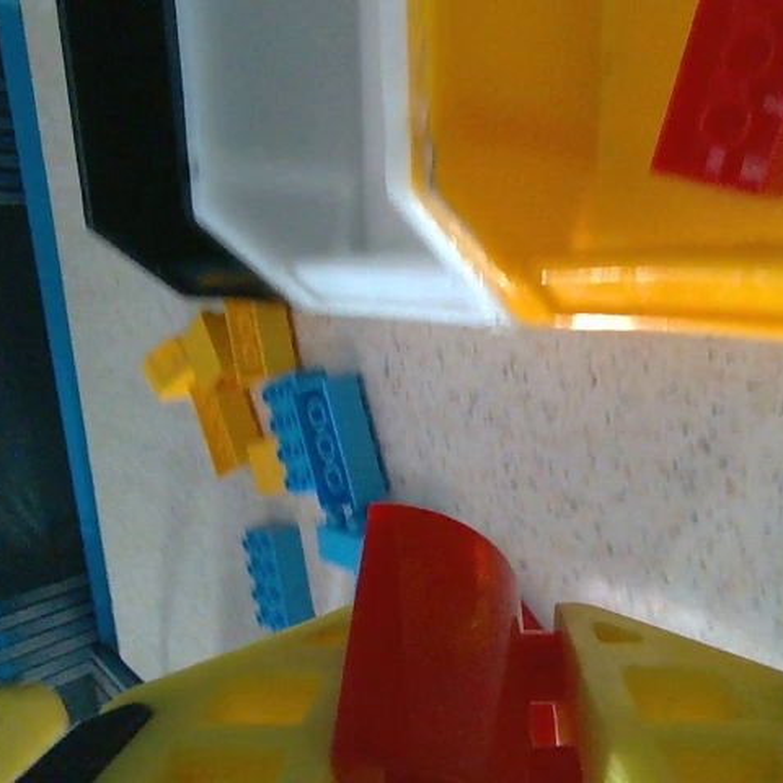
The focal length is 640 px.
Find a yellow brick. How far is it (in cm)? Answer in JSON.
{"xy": [170, 371], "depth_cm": 41.0}
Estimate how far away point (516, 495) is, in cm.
26.4
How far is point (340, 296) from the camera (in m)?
0.262
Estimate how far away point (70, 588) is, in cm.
73.9
